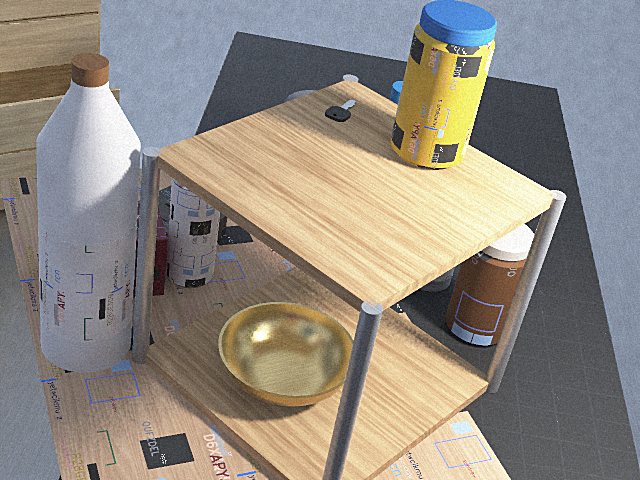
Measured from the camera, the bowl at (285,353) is 1005 mm away.
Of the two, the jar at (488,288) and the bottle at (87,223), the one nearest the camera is the bottle.
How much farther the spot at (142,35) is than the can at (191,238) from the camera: 2447 mm.
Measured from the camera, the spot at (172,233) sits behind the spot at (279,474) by 162 mm.
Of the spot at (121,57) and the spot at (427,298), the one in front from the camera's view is the spot at (427,298).
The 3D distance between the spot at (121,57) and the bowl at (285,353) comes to 2521 mm.
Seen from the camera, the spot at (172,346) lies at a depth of 995 mm.
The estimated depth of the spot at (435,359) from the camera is 1038 mm.
